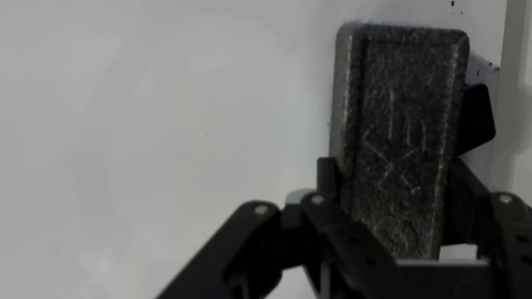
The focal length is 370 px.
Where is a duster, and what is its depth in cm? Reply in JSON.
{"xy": [407, 98], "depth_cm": 15.5}
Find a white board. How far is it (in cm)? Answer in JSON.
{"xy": [172, 83], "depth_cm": 15.9}
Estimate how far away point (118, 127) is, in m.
0.15
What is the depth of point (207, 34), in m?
0.16
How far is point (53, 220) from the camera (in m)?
0.15
